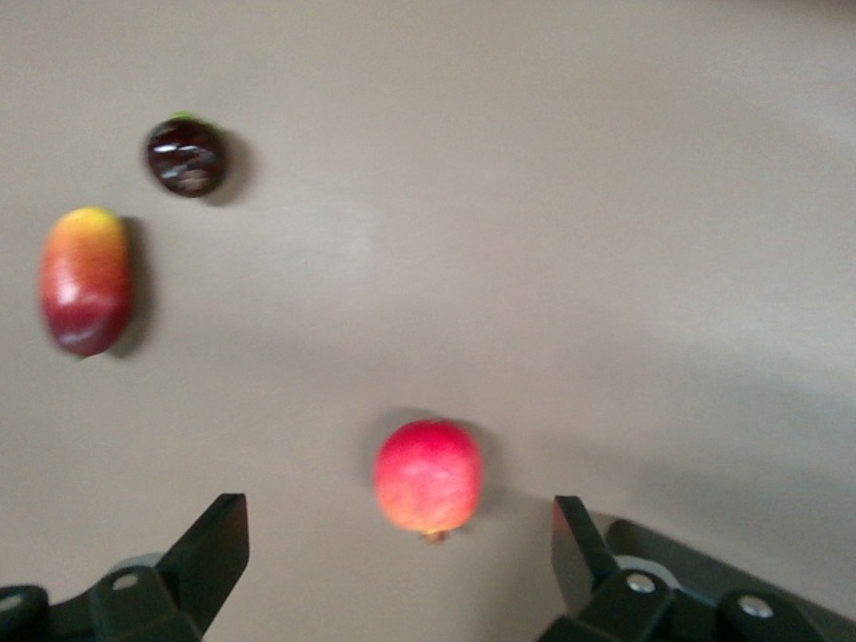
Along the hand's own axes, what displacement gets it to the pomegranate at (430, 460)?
right: 0.8 centimetres, then down: 4.1 centimetres, then forward: 17.4 centimetres

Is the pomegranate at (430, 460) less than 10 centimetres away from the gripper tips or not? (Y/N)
N

